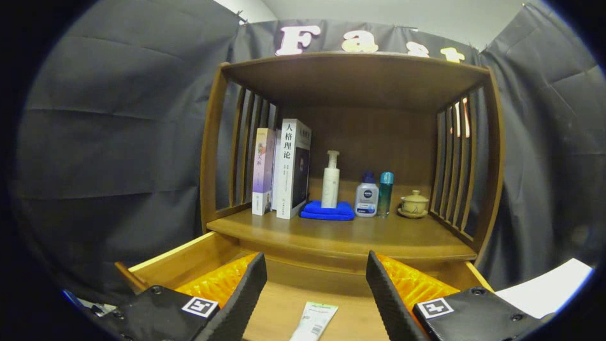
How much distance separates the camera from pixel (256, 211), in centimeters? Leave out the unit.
50.5
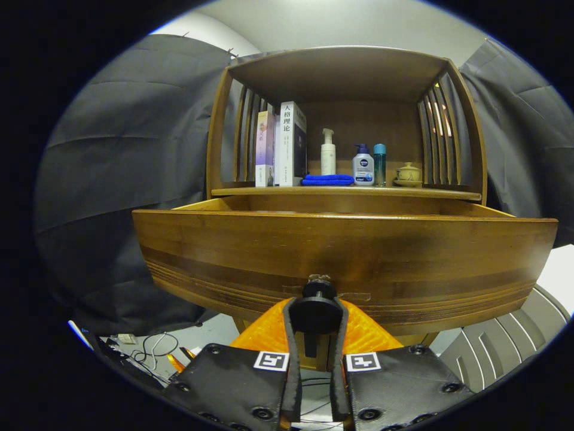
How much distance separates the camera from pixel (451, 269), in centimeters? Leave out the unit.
12.1
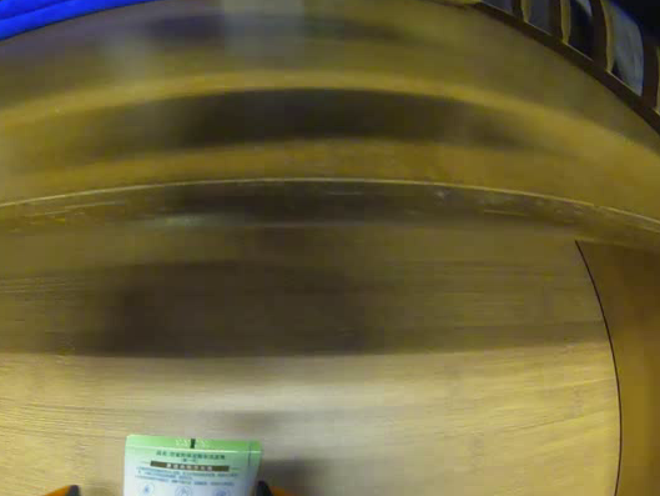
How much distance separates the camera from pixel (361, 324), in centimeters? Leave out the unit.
19.9
